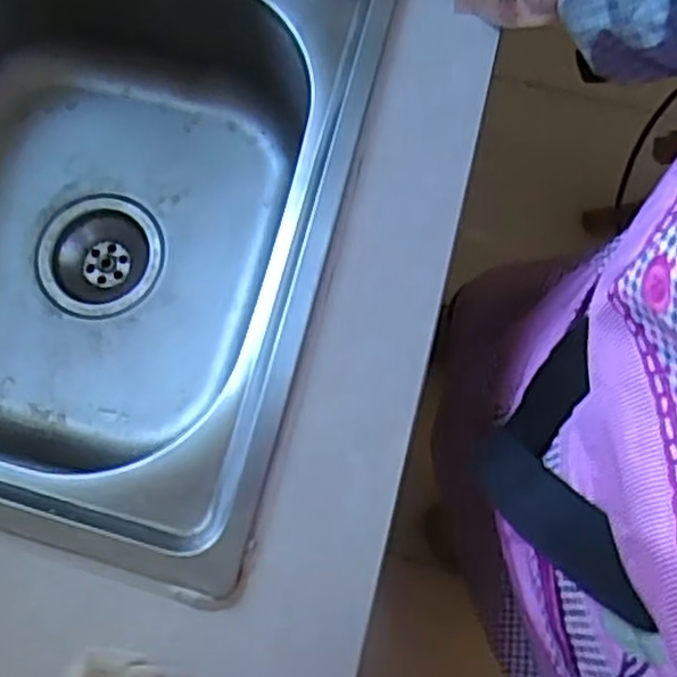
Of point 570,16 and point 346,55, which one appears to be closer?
point 570,16

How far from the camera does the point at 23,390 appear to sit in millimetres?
642

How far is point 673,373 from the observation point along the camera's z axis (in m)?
0.26

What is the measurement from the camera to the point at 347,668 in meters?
0.45

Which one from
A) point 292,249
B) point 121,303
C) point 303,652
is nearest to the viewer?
point 303,652

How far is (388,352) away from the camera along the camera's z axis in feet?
1.60

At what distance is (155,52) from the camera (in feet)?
2.11

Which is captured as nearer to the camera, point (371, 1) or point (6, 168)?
point (371, 1)

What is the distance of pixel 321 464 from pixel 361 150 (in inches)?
7.83

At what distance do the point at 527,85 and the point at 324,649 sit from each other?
3.591 feet

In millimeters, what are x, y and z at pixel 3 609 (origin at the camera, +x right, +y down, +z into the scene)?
(-189, 150, 457)

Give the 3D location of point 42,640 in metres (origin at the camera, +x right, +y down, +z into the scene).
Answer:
(-0.165, 0.165, 0.455)

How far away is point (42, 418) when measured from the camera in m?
0.64

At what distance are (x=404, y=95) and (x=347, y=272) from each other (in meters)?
0.13

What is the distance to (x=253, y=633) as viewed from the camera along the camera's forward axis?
452 millimetres

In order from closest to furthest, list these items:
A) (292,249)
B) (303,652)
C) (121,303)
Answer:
(303,652) → (292,249) → (121,303)

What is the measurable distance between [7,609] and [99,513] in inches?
2.76

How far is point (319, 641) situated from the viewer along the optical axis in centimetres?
45.5

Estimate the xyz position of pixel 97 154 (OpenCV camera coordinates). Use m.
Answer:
(-0.213, -0.163, 0.681)

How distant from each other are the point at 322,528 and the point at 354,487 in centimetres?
2.9

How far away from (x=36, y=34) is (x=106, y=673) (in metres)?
0.48

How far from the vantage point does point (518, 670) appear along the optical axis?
59.2 cm

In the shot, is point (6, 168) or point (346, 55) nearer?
point (346, 55)
